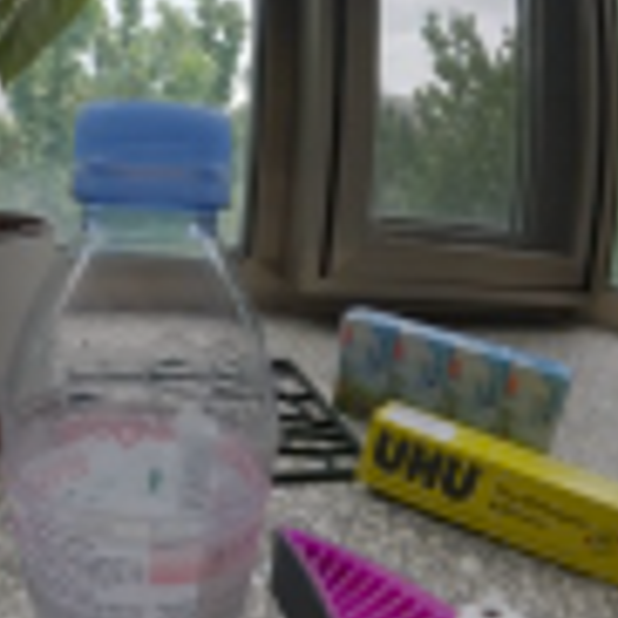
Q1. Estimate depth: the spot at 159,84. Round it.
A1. It's roughly 0.72 meters from the lens.

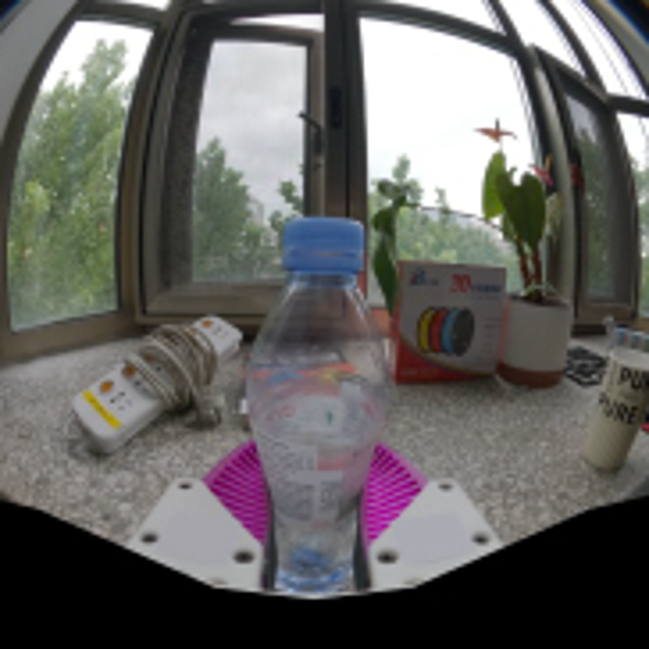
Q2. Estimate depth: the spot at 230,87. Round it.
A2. It's roughly 0.67 meters from the lens.

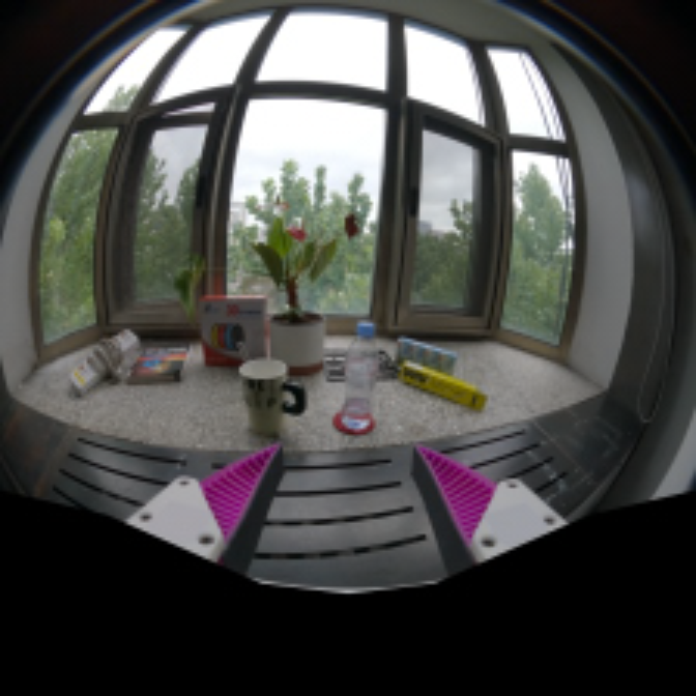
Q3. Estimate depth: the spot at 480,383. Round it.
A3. It's roughly 0.80 meters from the lens.

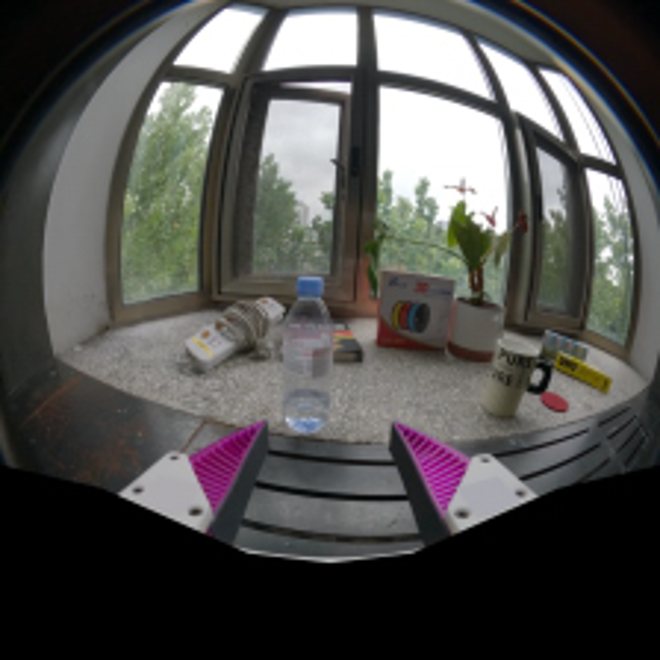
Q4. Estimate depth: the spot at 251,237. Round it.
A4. It's roughly 0.96 meters from the lens.

